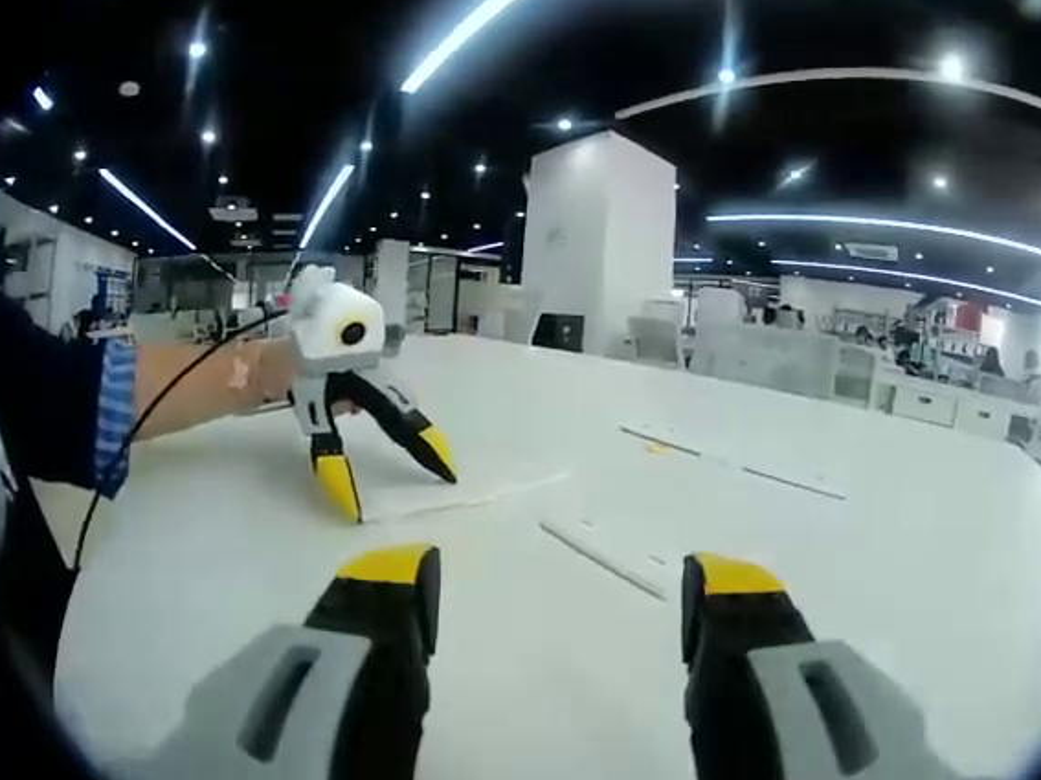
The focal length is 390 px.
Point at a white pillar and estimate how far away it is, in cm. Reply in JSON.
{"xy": [597, 254], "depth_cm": 299.2}
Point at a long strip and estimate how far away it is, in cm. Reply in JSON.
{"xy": [459, 496], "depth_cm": 26.1}
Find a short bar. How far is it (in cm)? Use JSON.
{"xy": [601, 557], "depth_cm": 19.9}
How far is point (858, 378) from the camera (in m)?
1.45
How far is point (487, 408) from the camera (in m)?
0.50
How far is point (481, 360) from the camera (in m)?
0.88
